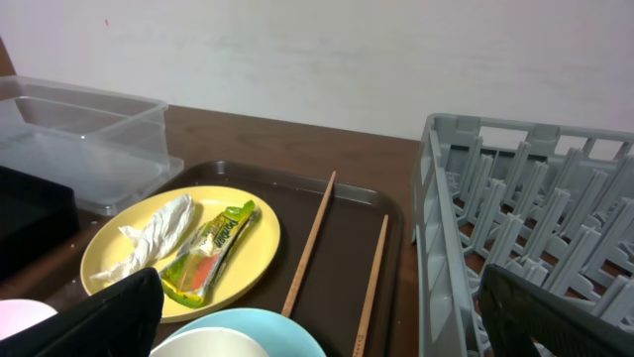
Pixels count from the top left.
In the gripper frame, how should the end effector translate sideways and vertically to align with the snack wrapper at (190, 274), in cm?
left 11.4 / down 13.2
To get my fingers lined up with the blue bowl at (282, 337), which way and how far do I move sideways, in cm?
left 1.9
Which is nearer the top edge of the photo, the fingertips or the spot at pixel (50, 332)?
the fingertips
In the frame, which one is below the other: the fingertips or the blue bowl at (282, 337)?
the blue bowl at (282, 337)
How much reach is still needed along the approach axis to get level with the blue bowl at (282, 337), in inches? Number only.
2.5
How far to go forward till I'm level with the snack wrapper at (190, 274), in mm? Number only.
158
